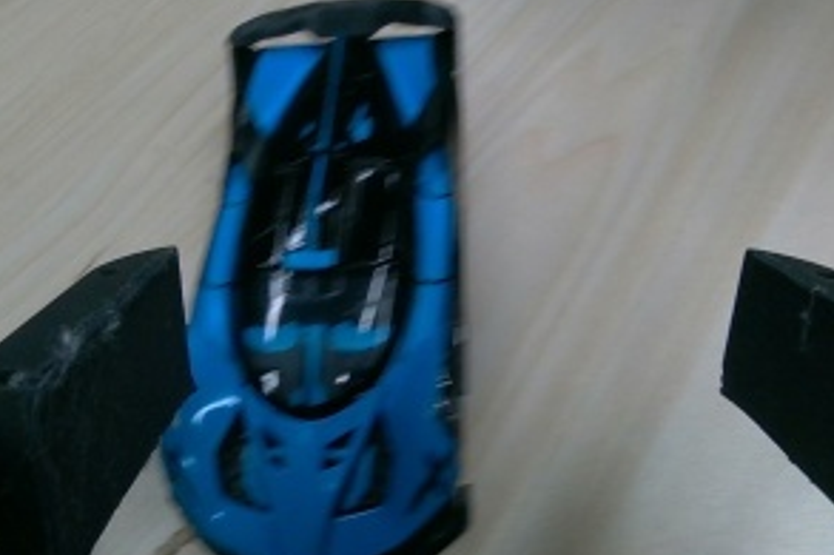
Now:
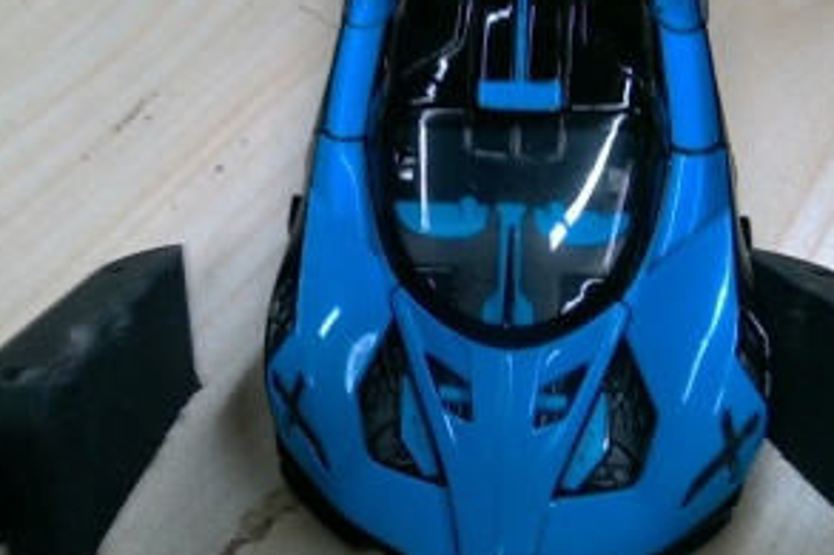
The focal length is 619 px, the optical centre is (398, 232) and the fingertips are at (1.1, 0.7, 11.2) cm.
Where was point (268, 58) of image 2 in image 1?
[184, 220]
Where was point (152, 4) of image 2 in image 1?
[104, 181]
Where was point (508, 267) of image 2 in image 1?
[310, 368]
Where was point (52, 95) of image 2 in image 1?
[33, 254]
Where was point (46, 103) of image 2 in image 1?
[28, 260]
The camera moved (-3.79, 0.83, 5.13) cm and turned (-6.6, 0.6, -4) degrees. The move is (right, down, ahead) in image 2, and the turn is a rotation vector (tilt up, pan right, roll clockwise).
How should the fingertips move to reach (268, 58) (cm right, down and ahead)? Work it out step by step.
In image 1: (184, 220)
Lens distortion: small
Corrected for the turn = (184, 220) rotated by (6.6, -0.6, 4) degrees = (178, 133)
Disparity in x = 178 − 268 = -90 px
Pixels from centre = 178 − 398 = -220 px
Depth = (focal length × move right − pixels from centre × move ahead) / disparity = (619 × (-3.79) − (-220) × 5.13) / (-90) = (-2346.01 − (-1128.6)) / (-90) = -1217.41 / (-90) = 13.5 cm
Right of the camera = (x − centre x) × depth / focal length = (268 − 398) × 13.5 / 619 = -2.8 cm
Down from the camera = (y − centre y) × depth / focal length = (58 − 232) × 13.5 / 619 = -3.8 cm
From the fingertips = (right, down, depth) − fingertips = (-2.8, -3.8, 13.5) − (1.1, 0.7, 11.2) = (-3.9, -4.5, 2.3) cm
Between the fingers? no
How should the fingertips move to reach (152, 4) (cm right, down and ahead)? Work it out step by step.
In image 1: (104, 181)
Lens distortion: small
Corrected for the turn = (104, 181) rotated by (6.6, -0.6, 4) degrees = (97, 87)
Disparity in y = 87 − 4 = 83 px
Pixels from centre = 87 − 232 = -145 px
Depth = (focal length × move down − pixels from centre × move ahead) / disparity = (619 × 0.83 − (-145) × 5.13) / 83 = (513.77 − (-743.85)) / 83 = 1257.62 / 83 = 15.2 cm
Right of the camera = (x − centre x) × depth / focal length = (152 − 398) × 15.2 / 619 = -6.0 cm
Down from the camera = (y − centre y) × depth / focal length = (4 − 232) × 15.2 / 619 = -5.6 cm
From the fingertips = (right, down, depth) − fingertips = (-6.0, -5.6, 15.2) − (1.1, 0.7, 11.2) = (-7.1, -6.3, 4.0) cm
Between the fingers? no
